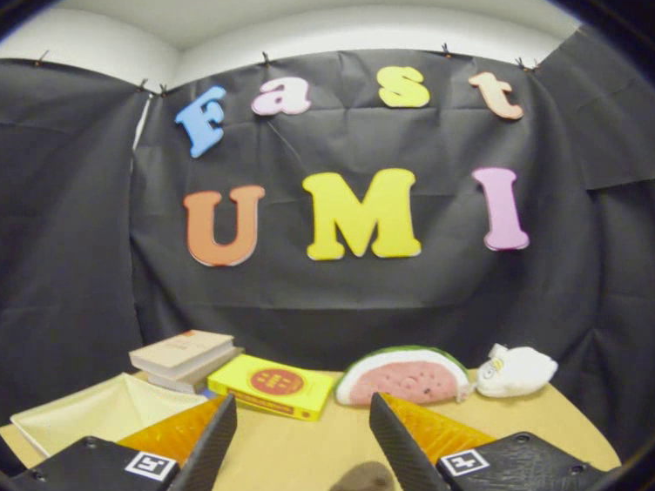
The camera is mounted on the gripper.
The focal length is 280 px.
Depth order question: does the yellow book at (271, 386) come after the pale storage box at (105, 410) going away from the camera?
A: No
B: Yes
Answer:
B
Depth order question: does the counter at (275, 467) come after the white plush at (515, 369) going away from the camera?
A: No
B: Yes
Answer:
A
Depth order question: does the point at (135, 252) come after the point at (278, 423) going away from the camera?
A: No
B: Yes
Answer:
B
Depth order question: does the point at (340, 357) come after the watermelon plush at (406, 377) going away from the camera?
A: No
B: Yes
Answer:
B
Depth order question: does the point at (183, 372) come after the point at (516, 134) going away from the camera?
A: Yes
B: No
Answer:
B
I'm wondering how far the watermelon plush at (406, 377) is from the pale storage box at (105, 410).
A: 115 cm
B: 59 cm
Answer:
B
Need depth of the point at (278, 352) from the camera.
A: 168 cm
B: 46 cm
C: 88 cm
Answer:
C
